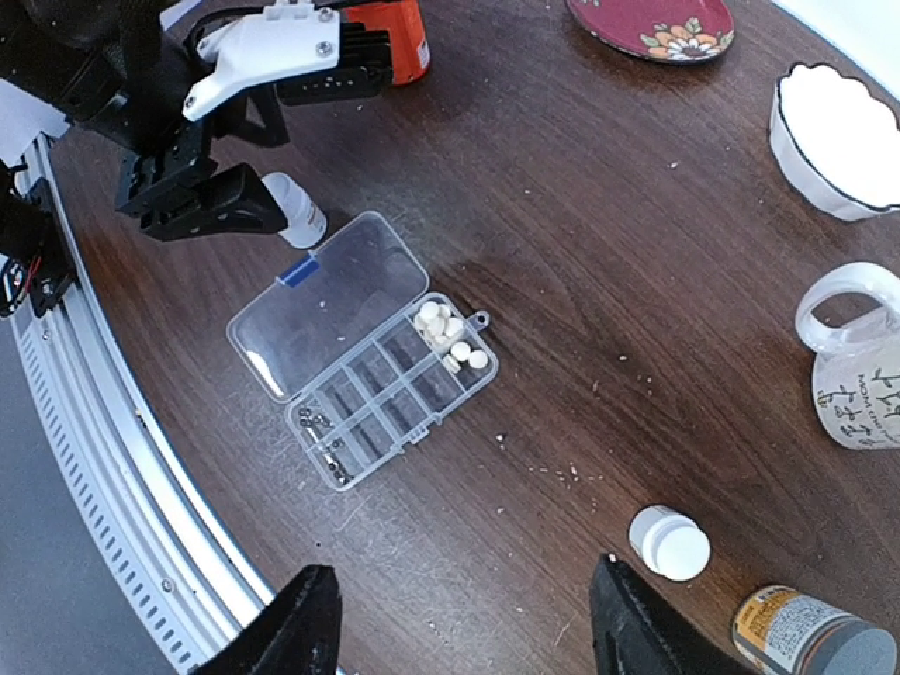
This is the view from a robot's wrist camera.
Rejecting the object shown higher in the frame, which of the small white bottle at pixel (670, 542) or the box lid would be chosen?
The small white bottle.

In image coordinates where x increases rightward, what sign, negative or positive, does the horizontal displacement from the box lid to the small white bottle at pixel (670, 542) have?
Positive.

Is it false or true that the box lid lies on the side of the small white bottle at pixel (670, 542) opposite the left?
False.

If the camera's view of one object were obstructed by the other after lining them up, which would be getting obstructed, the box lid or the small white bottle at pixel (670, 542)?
The box lid.

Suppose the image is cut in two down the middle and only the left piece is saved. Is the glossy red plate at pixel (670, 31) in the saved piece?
No.

